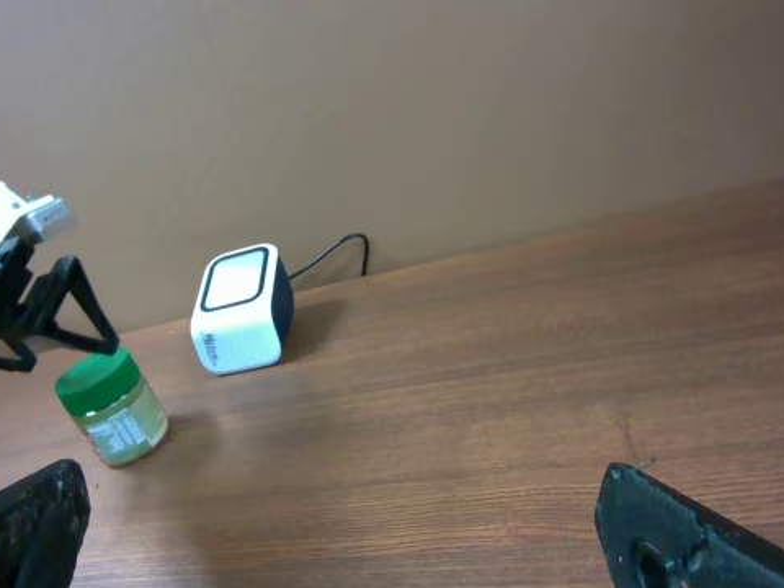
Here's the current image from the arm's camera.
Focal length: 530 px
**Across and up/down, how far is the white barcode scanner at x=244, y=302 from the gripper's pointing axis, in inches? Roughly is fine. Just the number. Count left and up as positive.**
4, -6

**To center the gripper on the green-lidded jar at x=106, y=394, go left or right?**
left

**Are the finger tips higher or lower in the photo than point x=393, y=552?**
higher

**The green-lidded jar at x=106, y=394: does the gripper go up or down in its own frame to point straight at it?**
down

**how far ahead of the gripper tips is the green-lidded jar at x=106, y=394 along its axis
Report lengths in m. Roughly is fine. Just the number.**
0.28

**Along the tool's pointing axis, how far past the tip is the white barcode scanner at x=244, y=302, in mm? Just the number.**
397

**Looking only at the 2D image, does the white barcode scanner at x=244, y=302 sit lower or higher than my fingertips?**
higher

